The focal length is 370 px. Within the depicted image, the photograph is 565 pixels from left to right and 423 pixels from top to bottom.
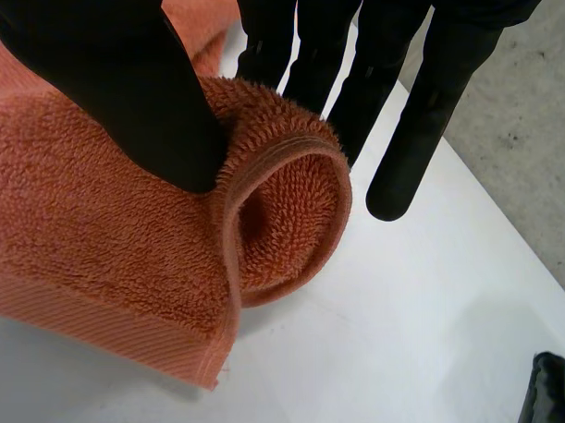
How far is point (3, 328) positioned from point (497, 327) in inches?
14.55

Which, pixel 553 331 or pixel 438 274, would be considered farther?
pixel 553 331

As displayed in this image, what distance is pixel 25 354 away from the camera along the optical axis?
12.5cm

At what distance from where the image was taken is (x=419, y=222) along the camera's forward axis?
363 millimetres

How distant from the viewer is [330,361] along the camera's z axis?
0.657 ft

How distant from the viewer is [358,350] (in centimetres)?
21.7

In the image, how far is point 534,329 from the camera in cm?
38.8

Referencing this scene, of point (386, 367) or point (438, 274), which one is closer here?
point (386, 367)

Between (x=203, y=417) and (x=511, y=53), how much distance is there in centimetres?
62.6

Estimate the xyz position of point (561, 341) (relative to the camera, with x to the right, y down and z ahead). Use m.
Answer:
(0.317, 0.148, 0.419)

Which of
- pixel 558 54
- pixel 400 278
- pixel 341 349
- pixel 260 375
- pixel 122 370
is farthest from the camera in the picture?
pixel 558 54

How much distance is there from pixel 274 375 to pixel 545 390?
0.268 metres

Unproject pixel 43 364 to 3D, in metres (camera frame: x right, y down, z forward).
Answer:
(-0.084, 0.054, 0.126)

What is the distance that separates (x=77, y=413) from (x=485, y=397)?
0.885ft

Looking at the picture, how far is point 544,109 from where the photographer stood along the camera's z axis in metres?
0.526

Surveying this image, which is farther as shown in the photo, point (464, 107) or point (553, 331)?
point (464, 107)

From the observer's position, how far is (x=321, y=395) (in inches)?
7.31

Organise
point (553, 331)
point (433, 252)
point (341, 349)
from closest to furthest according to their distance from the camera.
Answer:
point (341, 349)
point (433, 252)
point (553, 331)

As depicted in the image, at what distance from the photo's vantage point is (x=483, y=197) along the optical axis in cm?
55.9

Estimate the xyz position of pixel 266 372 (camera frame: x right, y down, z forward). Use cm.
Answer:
(-0.8, 7.8, 17.5)

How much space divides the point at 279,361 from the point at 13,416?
0.357 feet

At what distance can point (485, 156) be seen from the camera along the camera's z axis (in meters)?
0.586

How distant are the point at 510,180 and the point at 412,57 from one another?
260mm
